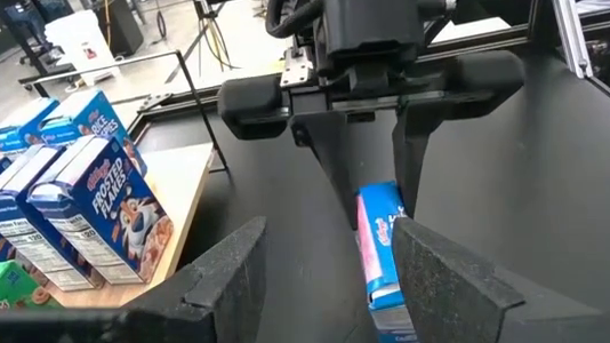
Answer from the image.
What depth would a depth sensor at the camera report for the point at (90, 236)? 28.4 cm
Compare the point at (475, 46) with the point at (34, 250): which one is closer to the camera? the point at (34, 250)
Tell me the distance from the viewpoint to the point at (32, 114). 40.3 cm
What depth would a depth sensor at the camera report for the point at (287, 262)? 38.2 cm
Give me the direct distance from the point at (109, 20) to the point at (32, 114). 386.7 cm
